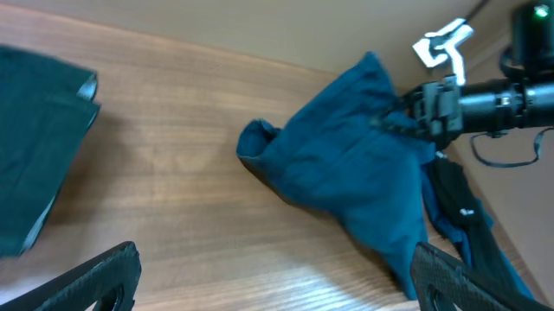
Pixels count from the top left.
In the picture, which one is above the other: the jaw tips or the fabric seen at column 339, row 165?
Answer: the fabric seen at column 339, row 165
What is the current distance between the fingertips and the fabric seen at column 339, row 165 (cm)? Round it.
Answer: 31 centimetres
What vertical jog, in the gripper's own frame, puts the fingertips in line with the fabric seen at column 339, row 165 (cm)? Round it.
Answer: 11 centimetres down
